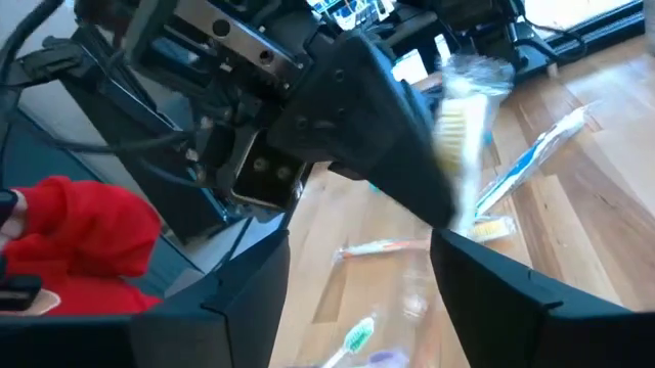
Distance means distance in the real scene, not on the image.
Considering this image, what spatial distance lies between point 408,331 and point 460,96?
0.731ft

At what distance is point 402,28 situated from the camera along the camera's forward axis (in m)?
0.834

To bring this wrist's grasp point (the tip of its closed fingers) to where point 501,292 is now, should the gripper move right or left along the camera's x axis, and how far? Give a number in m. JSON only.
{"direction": "right", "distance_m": 0.024}

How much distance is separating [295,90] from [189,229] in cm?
295.2

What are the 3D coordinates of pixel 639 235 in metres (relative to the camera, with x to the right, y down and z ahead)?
(0.224, 0.039, 0.240)

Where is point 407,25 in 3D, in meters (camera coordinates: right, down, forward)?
(0.187, -0.402, 0.836)

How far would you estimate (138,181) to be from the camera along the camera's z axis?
2550mm

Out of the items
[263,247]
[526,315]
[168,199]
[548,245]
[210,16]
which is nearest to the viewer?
[526,315]

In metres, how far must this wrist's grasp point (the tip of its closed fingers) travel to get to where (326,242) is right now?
0.331

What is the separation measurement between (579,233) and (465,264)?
0.247 metres

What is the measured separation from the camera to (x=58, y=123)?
7.055ft

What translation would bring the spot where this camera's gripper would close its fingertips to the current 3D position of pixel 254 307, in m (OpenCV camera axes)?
(-0.028, 0.008, -0.038)

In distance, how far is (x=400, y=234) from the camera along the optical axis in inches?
14.70

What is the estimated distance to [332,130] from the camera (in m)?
0.145

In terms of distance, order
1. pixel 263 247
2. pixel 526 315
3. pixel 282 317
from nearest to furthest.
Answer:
pixel 526 315
pixel 263 247
pixel 282 317

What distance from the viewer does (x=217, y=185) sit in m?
0.180

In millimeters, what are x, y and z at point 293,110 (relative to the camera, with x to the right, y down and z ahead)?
(-17, -30, 136)

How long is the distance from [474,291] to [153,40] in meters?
0.128

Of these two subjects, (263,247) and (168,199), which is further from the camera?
(168,199)

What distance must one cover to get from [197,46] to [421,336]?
0.856 ft

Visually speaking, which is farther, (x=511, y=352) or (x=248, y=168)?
(x=248, y=168)

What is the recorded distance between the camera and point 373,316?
0.308 m

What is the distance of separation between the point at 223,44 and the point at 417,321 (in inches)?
10.21

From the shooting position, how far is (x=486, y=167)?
1.259 ft

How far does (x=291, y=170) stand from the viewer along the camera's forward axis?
191mm

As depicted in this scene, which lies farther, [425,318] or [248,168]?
[425,318]

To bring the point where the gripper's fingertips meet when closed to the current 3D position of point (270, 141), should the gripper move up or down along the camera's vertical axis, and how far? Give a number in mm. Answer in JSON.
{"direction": "up", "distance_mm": 36}
